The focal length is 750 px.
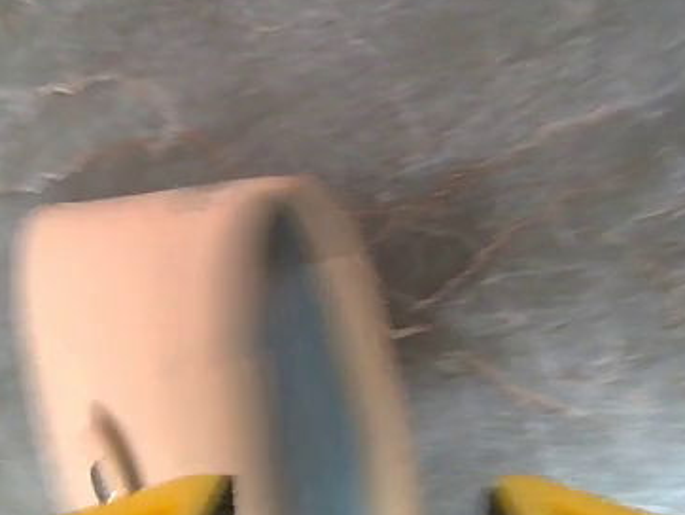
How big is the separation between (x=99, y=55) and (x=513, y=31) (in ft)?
0.327

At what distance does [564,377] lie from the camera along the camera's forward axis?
0.146m

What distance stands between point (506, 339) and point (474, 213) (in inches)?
1.03

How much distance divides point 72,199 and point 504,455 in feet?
0.398

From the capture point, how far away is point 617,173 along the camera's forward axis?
0.136m

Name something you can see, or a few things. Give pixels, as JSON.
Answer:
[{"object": "card holder", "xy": [161, 366]}]

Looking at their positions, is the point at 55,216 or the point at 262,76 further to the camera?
the point at 55,216

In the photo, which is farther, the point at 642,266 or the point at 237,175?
the point at 237,175

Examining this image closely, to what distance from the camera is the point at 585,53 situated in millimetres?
134

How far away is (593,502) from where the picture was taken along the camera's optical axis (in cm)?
8.2

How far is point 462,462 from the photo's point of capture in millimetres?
157

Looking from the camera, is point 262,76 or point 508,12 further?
point 262,76

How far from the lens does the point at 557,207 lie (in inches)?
5.55

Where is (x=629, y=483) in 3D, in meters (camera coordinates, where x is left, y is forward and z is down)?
(-0.055, 0.144, 0.044)

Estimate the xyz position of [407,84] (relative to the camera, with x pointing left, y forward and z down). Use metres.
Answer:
(-0.013, 0.149, -0.035)

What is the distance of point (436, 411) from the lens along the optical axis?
0.158 metres

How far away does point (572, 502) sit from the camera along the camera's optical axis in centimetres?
8.2

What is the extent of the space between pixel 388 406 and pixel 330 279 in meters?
0.030
